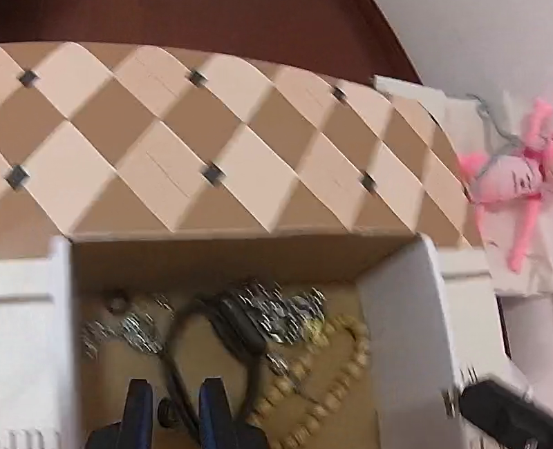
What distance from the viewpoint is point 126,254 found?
16.9 centimetres

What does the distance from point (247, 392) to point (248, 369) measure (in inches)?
0.47

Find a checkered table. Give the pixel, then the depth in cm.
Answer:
(99, 143), 24.4 cm

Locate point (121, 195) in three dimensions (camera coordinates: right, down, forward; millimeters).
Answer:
(-89, -18, 235)

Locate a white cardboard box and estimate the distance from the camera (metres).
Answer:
(410,364), 0.218 metres

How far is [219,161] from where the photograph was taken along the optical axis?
272mm

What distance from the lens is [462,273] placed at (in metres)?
0.322

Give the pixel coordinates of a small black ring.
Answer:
[169, 414]

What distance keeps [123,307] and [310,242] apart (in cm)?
10.1

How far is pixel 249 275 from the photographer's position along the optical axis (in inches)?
8.67

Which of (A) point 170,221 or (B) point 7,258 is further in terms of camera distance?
(A) point 170,221

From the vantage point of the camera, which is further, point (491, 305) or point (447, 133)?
point (447, 133)

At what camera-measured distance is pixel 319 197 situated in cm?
29.1

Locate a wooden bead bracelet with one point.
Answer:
(327, 385)

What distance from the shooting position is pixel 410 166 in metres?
0.348

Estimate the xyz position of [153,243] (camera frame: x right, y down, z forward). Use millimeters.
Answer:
(-50, 7, 167)

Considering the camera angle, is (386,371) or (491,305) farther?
(491,305)

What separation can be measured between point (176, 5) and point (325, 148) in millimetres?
928

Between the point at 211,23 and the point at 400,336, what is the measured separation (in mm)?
1023

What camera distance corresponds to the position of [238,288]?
22.9cm

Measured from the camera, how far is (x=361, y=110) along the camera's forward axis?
1.156 ft
